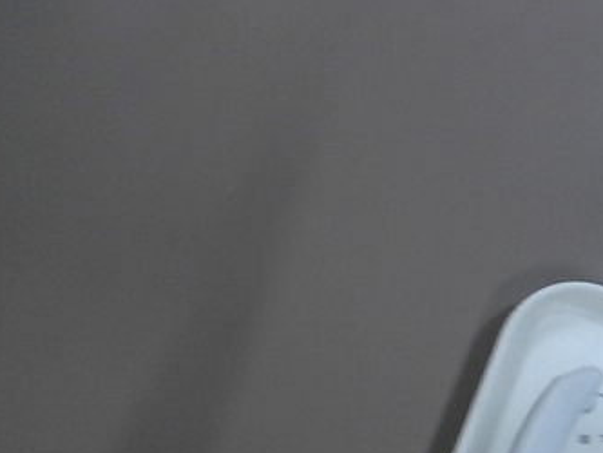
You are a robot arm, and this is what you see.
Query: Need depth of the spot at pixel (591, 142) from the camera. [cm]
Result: 35.0
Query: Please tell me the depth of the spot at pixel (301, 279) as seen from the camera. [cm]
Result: 31.4
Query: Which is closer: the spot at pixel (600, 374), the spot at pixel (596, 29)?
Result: spot at pixel (600, 374)
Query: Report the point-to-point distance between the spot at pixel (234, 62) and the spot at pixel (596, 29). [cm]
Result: 16.2
